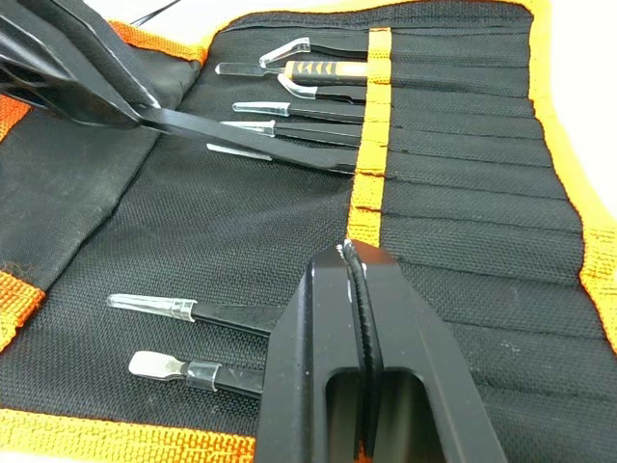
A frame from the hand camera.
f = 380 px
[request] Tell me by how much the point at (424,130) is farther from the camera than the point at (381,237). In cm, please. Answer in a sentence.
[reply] My estimate is 3.0cm.
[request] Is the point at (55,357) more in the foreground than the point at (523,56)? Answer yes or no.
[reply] yes
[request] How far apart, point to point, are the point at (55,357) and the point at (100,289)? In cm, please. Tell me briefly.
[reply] Straight line: 2.0cm.
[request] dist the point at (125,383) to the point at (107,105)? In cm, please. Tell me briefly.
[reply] About 7.9cm, straight-line.
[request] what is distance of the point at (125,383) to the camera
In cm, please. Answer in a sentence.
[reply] The point at (125,383) sits about 9.3cm away.
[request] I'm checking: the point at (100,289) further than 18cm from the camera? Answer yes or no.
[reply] no
